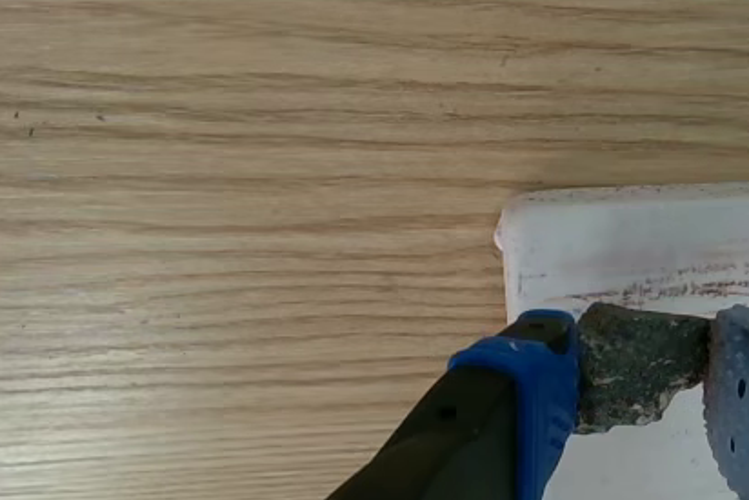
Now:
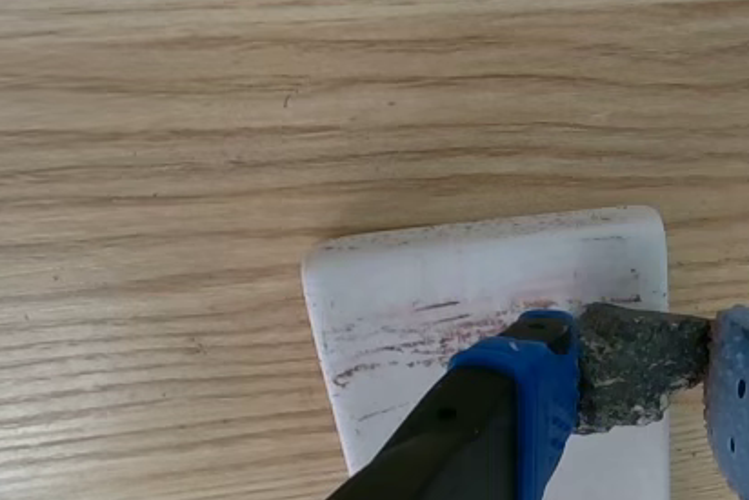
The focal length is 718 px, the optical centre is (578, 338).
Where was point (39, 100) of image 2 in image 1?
[289, 47]
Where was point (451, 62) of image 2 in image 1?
[658, 33]
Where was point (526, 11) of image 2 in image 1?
out of view
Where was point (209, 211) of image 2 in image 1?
[420, 159]
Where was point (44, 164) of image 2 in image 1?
[284, 105]
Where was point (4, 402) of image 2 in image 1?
[212, 324]
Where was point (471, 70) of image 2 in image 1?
[675, 41]
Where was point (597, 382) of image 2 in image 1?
moved
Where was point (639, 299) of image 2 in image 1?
out of view
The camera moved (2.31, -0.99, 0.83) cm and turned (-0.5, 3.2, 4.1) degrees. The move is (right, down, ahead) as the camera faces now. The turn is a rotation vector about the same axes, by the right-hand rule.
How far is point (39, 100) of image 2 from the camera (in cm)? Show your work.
Match in image 1: (289, 47)
Lens distortion: too large to triangulate
Depth by eye ≈ 10.6 cm
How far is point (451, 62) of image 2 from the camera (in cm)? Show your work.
Match in image 1: (658, 33)
Lens distortion: small
Corrected for the turn = (658, 33) rotated by (0.5, -3.2, -4.1) degrees = (596, 23)
Disparity in x = 596 - 451 = 145 px
Pixels from centre = 596 - 578 = 18 px
Depth = (focal length * move right - pixels from centre * move ahead) / disparity = (718 * 2.31 - 18 * 0.83) / 145 = (1658.58 - 14.94) / 145 = 1643.64 / 145 = 11.3 cm
